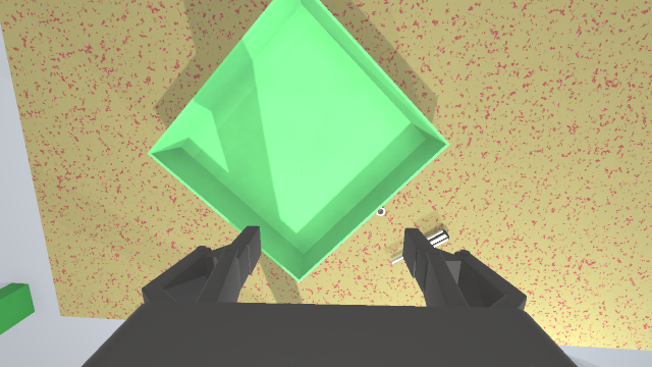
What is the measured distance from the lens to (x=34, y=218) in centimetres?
127.8

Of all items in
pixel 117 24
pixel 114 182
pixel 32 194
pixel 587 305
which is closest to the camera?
pixel 117 24

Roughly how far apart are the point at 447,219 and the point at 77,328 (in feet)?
6.212

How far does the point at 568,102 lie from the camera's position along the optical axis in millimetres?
463

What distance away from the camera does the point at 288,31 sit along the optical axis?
43.7 centimetres

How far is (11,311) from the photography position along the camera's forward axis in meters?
1.293

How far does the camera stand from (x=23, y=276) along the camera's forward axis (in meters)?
1.354

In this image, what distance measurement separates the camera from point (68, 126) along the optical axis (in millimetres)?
480

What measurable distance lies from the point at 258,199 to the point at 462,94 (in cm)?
39.7

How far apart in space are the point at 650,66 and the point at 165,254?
35.71 inches

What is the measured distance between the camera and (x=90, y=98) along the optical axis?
18.41 inches

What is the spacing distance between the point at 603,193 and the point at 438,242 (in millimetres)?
312

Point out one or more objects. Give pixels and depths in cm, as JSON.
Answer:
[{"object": "screwdriver", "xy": [434, 240], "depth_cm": 50.5}, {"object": "bin", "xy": [297, 136], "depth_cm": 47.7}]

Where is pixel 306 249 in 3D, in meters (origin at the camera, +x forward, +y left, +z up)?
(0.530, 0.038, -0.126)

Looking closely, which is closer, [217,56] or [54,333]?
[217,56]

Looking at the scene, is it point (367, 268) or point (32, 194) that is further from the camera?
point (32, 194)

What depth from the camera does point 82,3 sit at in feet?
1.419

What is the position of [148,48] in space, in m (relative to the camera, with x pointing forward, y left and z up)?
(0.448, 0.289, 0.219)
